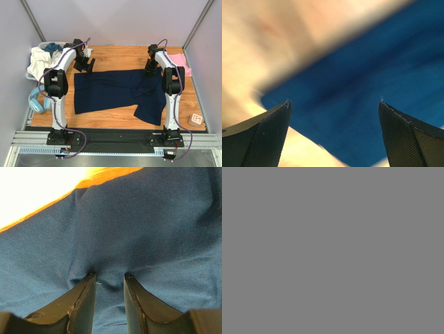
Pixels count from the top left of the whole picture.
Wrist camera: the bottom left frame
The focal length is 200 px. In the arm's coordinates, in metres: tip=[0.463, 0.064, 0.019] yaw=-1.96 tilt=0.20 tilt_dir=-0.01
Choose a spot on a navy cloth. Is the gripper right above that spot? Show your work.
Navy cloth: at (153, 213)
Spot straight below the gripper: (107, 275)
Gap right in the picture ≈ 0.028 m
Gap up in the picture ≈ 0.055 m
Picture right, in the arm's axes = (cos(yaw), sin(yaw)) = (cos(-1.96), sin(-1.96)) = (-0.379, -0.925)
Picture up, in the arm's axes = (-sin(yaw), cos(yaw)) = (0.925, -0.379)
Move = gap right * picture right + gap up * picture up = 0.028 * (-0.379, -0.925) + 0.055 * (0.925, -0.379) = (0.040, -0.047) m
Goal = tip + move = (0.463, 0.064) + (0.040, -0.047) = (0.503, 0.017) m
Length of the move = sqrt(0.040^2 + (-0.047)^2) = 0.062 m
Lined up (within 0.02 m)? 0.062 >= 0.02, so no
